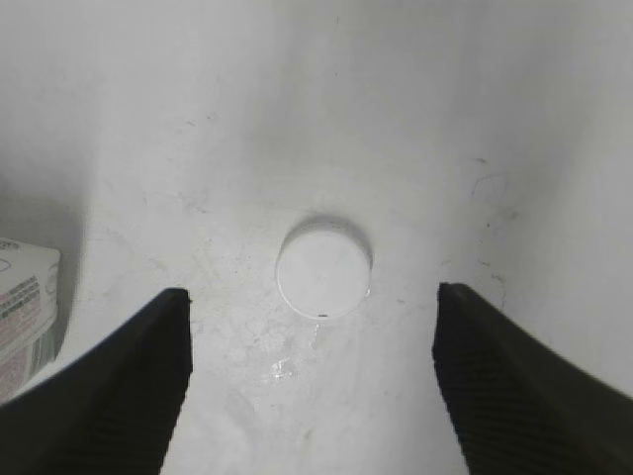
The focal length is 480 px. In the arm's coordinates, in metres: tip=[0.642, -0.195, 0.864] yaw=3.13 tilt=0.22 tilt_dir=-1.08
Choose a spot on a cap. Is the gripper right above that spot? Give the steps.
Cap: at (323, 273)
Where the gripper would land: (331, 237)
Offset right in the picture ≈ -0.003 m
Offset up in the picture ≈ -0.016 m
Picture right, in the arm's axes = (cos(yaw), sin(yaw)) = (cos(3.13), sin(3.13)) = (-1.000, 0.012)
Picture up, in the arm's axes = (-sin(yaw), cos(yaw)) = (-0.012, -1.000)
Move = offset right * picture right + offset up * picture up = -0.003 * (-1.000, 0.012) + (-0.016) * (-0.012, -1.000) = (0.003, 0.016) m
Goal = tip + move = (0.642, -0.195) + (0.003, 0.016) = (0.645, -0.179) m
Length of the move = sqrt(0.003^2 + 0.016^2) = 0.016 m
Lined up (within 0.02 m)? 0.016 < 0.02, so yes
